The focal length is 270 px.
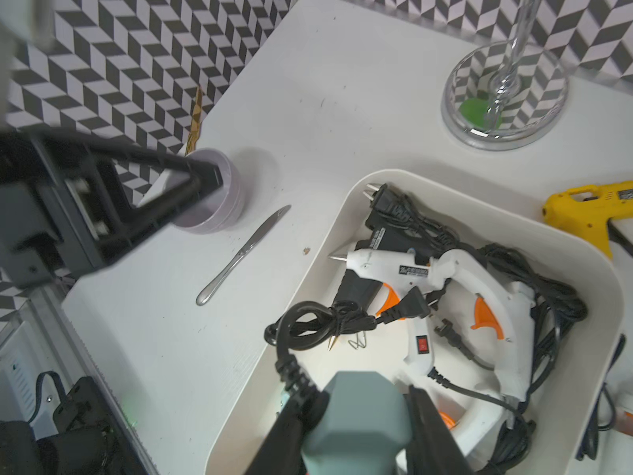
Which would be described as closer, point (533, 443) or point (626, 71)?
point (533, 443)

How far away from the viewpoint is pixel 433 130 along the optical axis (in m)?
0.366

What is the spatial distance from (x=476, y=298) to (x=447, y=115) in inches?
9.01

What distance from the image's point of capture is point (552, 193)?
30.0 cm

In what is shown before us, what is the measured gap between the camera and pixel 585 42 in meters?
0.310

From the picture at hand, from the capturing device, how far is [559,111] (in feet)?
1.032

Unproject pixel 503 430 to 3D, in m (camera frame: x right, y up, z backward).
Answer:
(0.173, -0.166, -0.231)

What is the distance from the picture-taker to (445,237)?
272 mm

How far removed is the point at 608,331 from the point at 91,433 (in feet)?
1.906

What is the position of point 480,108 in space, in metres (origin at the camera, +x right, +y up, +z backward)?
(0.214, 0.157, -0.338)

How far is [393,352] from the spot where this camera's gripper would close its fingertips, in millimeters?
225

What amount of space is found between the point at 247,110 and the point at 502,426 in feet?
1.733

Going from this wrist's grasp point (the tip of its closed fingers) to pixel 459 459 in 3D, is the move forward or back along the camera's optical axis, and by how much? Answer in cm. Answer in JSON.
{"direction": "back", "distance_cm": 3.7}

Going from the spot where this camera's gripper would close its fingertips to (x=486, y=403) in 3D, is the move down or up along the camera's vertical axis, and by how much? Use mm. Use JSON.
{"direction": "down", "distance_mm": 89}

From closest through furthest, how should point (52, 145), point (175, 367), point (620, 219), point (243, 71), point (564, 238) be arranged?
point (52, 145) < point (564, 238) < point (620, 219) < point (175, 367) < point (243, 71)

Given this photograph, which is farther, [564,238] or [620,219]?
[620,219]

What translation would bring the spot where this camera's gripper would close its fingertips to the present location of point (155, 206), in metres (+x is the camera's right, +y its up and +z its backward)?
(-0.100, 0.069, -0.061)

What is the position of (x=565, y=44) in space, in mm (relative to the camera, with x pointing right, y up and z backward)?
(318, 229, -324)

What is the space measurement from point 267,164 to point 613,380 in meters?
0.469

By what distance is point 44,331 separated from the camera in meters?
0.480

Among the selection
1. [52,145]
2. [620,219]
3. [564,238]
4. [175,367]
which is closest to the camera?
[52,145]

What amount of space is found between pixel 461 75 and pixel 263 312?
0.402 metres

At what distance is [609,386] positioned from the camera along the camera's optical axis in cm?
23.0

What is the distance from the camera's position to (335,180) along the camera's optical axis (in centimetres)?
38.3

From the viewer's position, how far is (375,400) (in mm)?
75

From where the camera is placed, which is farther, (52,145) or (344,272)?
(344,272)

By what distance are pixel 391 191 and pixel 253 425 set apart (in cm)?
29.4
